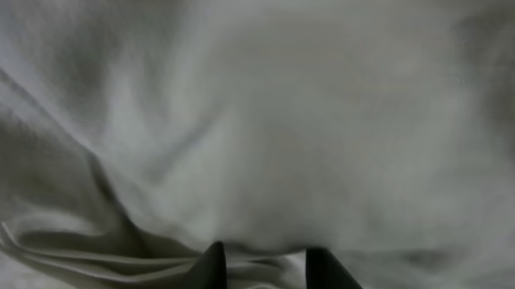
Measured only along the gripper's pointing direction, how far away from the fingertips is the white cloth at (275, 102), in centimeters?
1.1 centimeters
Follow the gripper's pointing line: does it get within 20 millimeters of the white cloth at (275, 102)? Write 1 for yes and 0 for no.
0
